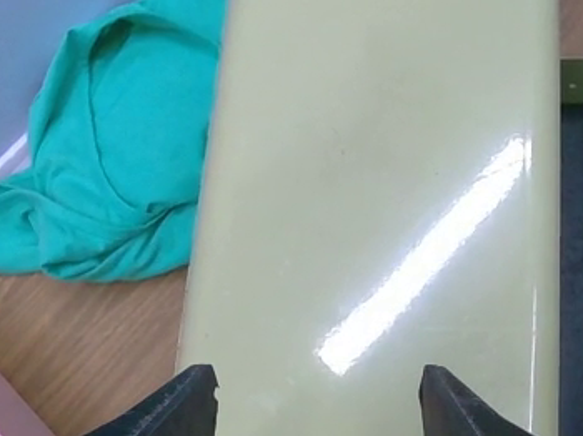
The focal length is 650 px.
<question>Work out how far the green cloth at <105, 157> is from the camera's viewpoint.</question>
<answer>48.1 centimeters.</answer>
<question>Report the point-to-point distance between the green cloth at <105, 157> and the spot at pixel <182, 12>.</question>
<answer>12.9 centimeters.</answer>
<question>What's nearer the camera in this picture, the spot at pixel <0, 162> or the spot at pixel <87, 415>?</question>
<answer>The spot at pixel <87, 415>.</answer>
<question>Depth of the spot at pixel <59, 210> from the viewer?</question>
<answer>46.8 centimeters.</answer>
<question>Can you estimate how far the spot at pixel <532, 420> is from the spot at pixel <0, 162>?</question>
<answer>48.1 centimeters.</answer>
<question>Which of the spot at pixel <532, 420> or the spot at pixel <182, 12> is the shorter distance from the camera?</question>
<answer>The spot at pixel <532, 420>.</answer>
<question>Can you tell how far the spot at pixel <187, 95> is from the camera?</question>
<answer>49.4 centimeters.</answer>
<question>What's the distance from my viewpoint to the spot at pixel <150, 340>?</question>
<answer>47.3 centimeters.</answer>
